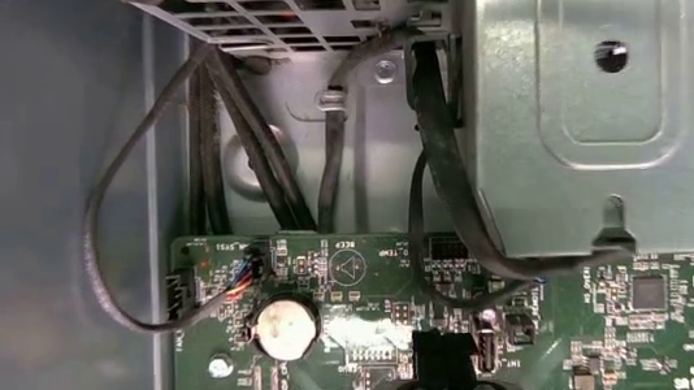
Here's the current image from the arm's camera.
Input: Find the distance between the chip @ column 647, row 287 and the camera. Give it in millimetres.
Output: 174 mm
Input: How far should the jaws open to grab the chip @ column 647, row 287? Give it in millimetres.
Output: 12 mm
Input: Depth reading at the green circuit board? Give it in millimetres.
Output: 175 mm
